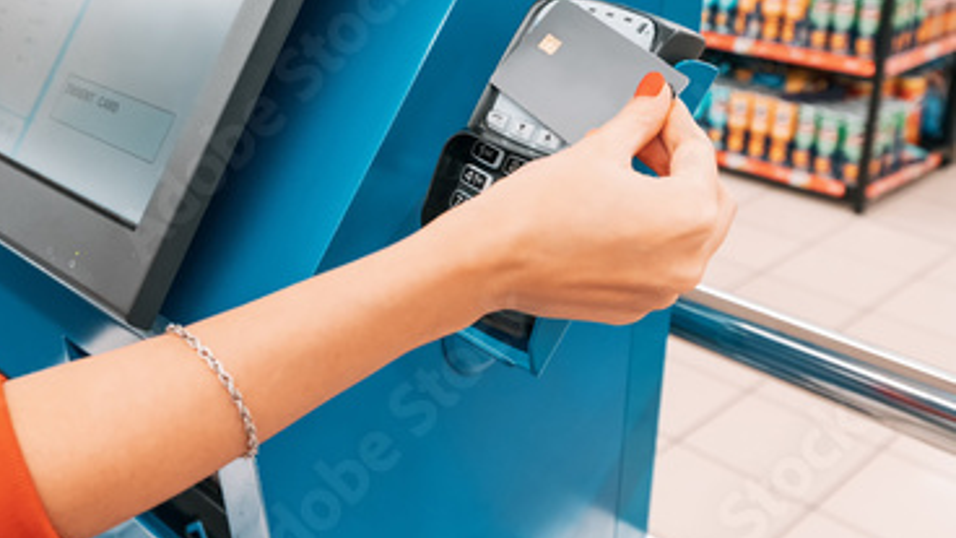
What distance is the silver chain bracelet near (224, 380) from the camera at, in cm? 66.7 cm
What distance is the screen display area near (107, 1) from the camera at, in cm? 84.6 cm
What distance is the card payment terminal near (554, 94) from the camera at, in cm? 72.9 cm
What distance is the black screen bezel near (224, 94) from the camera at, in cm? 74.5 cm
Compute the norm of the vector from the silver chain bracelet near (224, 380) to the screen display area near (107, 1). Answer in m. 0.256 m
